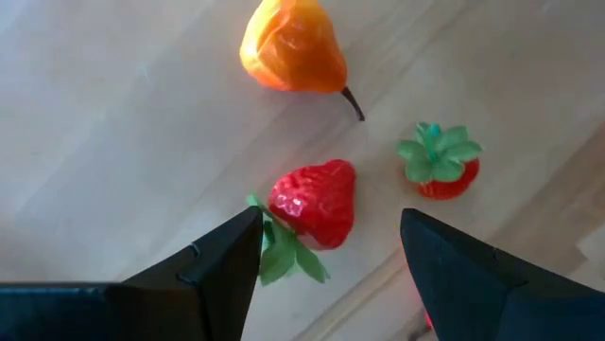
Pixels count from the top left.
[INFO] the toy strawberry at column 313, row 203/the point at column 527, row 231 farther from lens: the point at column 527, row 231
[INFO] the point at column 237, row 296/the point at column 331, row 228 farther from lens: the point at column 331, row 228
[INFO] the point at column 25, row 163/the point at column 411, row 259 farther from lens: the point at column 25, row 163
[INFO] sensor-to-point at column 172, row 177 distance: 5 in
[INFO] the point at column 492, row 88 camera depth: 5 in
